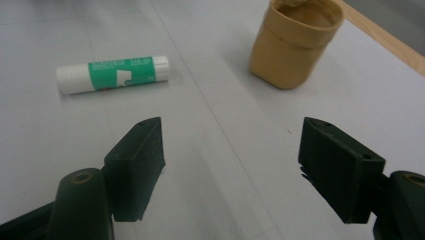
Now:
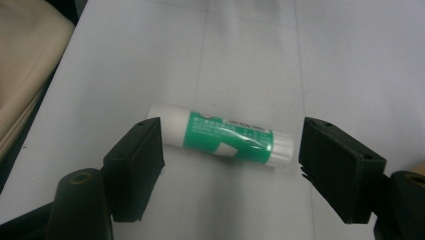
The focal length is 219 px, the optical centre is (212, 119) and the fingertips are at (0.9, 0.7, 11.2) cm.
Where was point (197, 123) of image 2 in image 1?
[95, 64]
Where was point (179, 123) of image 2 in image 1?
[82, 71]
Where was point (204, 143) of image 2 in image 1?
[107, 77]
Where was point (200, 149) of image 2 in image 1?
[106, 84]
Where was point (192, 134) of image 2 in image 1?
[95, 74]
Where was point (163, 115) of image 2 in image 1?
[68, 70]
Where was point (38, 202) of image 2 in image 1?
out of view
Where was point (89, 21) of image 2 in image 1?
out of view
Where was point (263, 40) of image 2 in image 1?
[133, 21]
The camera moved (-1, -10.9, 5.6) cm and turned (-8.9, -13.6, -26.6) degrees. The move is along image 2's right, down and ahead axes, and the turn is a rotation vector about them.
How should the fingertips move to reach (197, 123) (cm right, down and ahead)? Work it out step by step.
In image 1: (95, 64)
Lens distortion: small
Corrected for the turn = (95, 64) rotated by (8.9, 13.6, 26.6) degrees = (191, -2)
Shift in y = -2 - 123 = -125 px
Pixels from centre = -2 - 119 = -121 px
Depth = (focal length * move down - pixels from centre * move ahead) / shift = (219 * (-10.9) - (-121) * 5.6) / (-125) = (-2387.1 - (-677.6)) / (-125) = -1709.5 / (-125) = 13.7 cm
Right of the camera = (x - centre x) * depth / focal length = (197 - 212) * 13.7 / 219 = -0.9 cm
Down from the camera = (y - centre y) * depth / focal length = (123 - 119) * 13.7 / 219 = 0.3 cm
Offset = (right, down, depth) - fingertips = (-0.9, 0.3, 13.7) - (0.9, 0.7, 11.2) = (-1.8, -0.4, 2.5) cm
If I closed now, would that point be between the fingertips? no
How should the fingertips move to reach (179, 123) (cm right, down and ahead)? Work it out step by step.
In image 1: (82, 71)
Lens distortion: small
Corrected for the turn = (82, 71) rotated by (8.9, 13.6, 26.6) degrees = (178, 0)
Shift in y = 0 - 123 = -123 px
Pixels from centre = 0 - 119 = -119 px
Depth = (focal length * move down - pixels from centre * move ahead) / shift = (219 * (-10.9) - (-119) * 5.6) / (-123) = (-2387.1 - (-666.4)) / (-123) = -1720.7 / (-123) = 14.0 cm
Right of the camera = (x - centre x) * depth / focal length = (179 - 212) * 14.0 / 219 = -2.1 cm
Down from the camera = (y - centre y) * depth / focal length = (123 - 119) * 14.0 / 219 = 0.3 cm
Offset = (right, down, depth) - fingertips = (-2.1, 0.3, 14.0) - (0.9, 0.7, 11.2) = (-3.0, -0.4, 2.8) cm
If I closed now, would that point be between the fingertips? no
